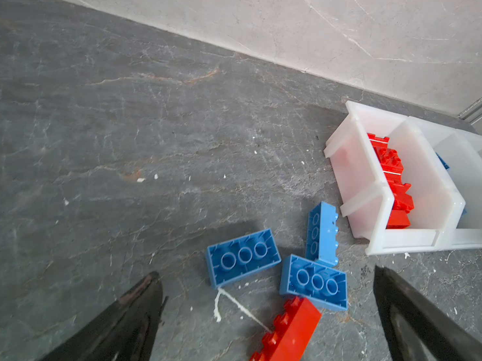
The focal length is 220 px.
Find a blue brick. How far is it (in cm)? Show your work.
Position in the image: (312, 280)
Endpoints: (282, 273), (347, 294)
Span in the image = √((347 - 282)² + (294 - 273)²) = 68 px
Real span ≈ 6.9 cm
Distance from the camera = focal length · real span / span in the image = 220 · 6.9 / 68 = 22.3 cm
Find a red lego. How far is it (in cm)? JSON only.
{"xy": [286, 342], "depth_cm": 16.8}
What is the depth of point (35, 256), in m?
0.167
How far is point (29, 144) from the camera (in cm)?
20.5
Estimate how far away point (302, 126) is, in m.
0.364
